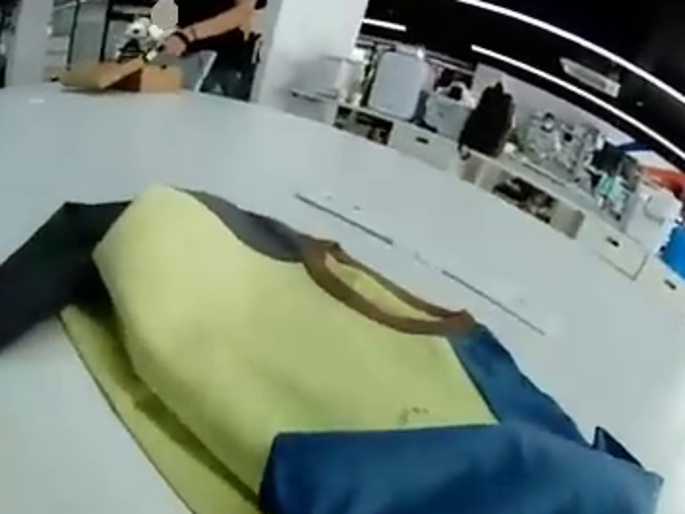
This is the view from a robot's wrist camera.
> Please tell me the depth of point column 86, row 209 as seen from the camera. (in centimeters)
Roughly 24.1 cm from the viewpoint.
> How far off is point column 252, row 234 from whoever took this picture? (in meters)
It's 0.301 m away.
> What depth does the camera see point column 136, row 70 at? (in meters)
Approximately 1.000 m.
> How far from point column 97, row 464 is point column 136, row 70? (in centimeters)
Roughly 119.8 cm.
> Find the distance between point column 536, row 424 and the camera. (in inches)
About 8.1 in.
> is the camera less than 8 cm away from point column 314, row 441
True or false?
false
